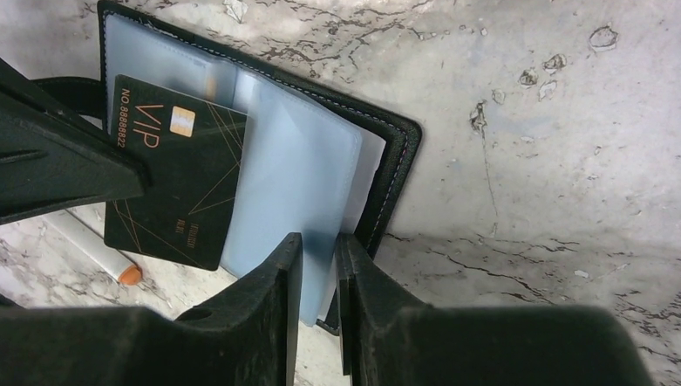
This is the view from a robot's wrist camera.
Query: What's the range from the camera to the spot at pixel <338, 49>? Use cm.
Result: 13.0 cm
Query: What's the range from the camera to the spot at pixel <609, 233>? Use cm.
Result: 11.1 cm
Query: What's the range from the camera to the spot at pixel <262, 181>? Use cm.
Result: 15.5 cm
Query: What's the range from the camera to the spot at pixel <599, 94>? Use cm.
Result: 10.1 cm
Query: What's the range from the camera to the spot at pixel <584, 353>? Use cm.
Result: 3.1 cm
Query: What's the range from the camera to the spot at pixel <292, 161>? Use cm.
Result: 14.5 cm
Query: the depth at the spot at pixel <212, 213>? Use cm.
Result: 16.8 cm
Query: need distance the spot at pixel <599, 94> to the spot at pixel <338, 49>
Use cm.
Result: 7.9 cm
